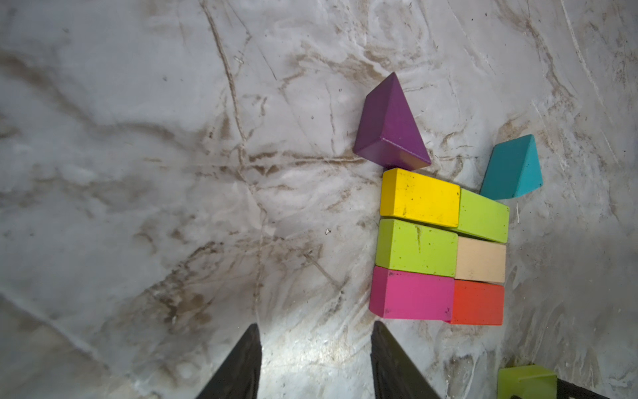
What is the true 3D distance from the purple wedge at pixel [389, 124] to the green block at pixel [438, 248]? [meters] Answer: 0.089 m.
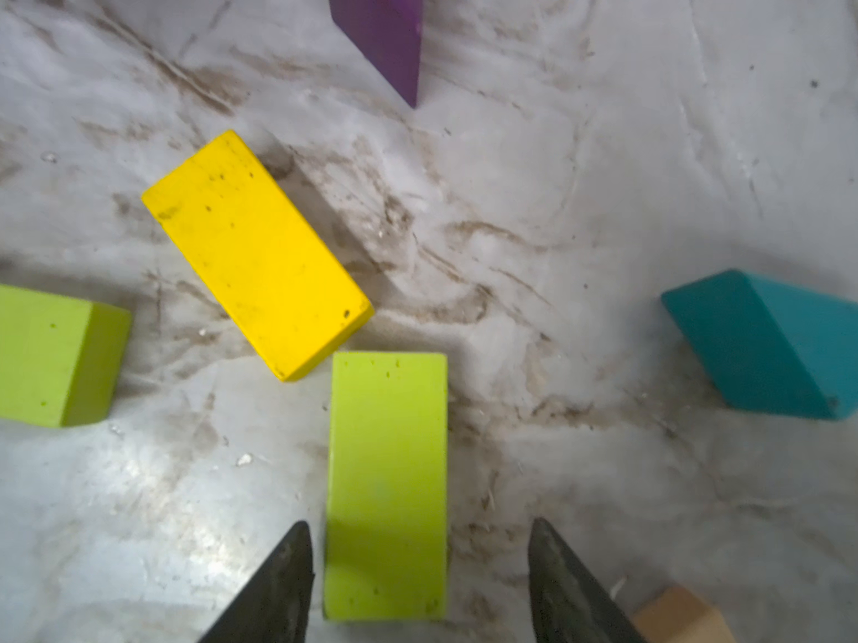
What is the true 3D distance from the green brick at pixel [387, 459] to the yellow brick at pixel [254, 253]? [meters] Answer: 0.060 m.
